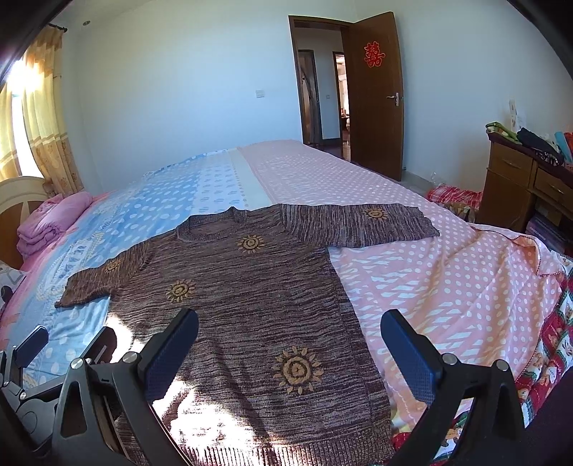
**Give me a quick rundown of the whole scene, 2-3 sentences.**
A bedroom with a dark brown knit garment with flower-like motifs spread out on a large bed with patterned covers. A brown door stands open at the back, and a wooden cabinet with items on top is on the right. Black gripper parts show along the bottom of the frame.

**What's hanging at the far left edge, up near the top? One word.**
Curtain

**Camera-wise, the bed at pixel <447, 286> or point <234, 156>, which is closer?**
The bed at pixel <447, 286>

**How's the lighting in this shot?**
Bright daylight, with some sunlit patches

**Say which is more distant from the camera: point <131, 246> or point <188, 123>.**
Point <188, 123>

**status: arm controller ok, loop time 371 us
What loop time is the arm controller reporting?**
The arm controller reports a loop time of 371 us.

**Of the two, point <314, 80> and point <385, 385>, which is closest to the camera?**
Point <385, 385>

